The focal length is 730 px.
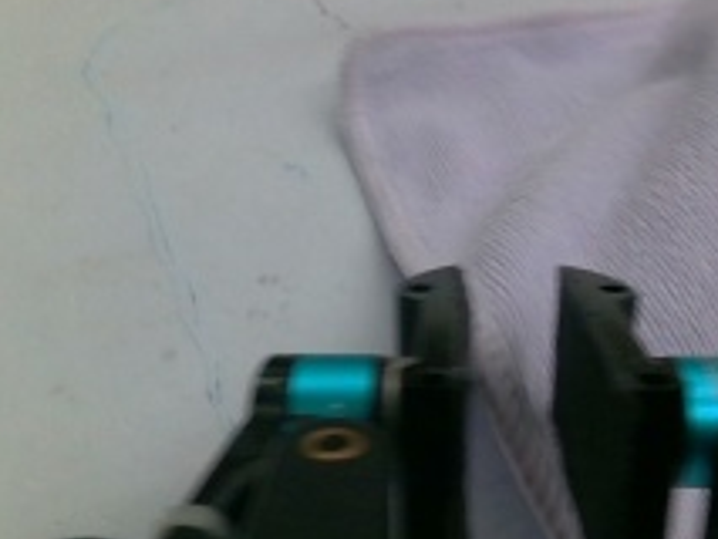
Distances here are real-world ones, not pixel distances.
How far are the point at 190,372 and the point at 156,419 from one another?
0.037ft

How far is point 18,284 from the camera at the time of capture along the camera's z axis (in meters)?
0.163

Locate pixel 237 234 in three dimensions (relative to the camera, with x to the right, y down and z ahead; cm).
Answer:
(-2.7, -0.8, 17.2)

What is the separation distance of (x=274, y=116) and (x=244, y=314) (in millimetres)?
64

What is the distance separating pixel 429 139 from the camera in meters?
0.189

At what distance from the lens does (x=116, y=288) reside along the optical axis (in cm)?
16.2

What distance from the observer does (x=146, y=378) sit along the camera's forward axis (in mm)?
148

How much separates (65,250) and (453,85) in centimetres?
10.7

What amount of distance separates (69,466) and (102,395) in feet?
0.049

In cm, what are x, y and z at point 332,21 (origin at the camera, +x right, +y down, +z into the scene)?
(-0.7, -7.5, 22.6)

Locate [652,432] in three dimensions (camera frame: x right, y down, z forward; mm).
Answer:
(31, 17, 75)

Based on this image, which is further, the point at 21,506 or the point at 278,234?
the point at 278,234

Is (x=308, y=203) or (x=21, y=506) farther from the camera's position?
(x=308, y=203)

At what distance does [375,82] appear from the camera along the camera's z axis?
20.2 centimetres

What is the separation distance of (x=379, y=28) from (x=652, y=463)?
176mm

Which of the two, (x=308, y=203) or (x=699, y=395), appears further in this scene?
(x=308, y=203)

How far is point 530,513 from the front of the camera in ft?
0.398

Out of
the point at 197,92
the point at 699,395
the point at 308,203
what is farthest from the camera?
the point at 197,92

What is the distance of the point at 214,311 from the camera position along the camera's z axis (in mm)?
158

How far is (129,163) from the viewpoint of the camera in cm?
18.7

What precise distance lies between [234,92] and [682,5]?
0.145 metres

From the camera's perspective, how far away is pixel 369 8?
230 millimetres

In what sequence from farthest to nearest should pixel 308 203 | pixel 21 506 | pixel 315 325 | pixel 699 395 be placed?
pixel 308 203, pixel 315 325, pixel 21 506, pixel 699 395
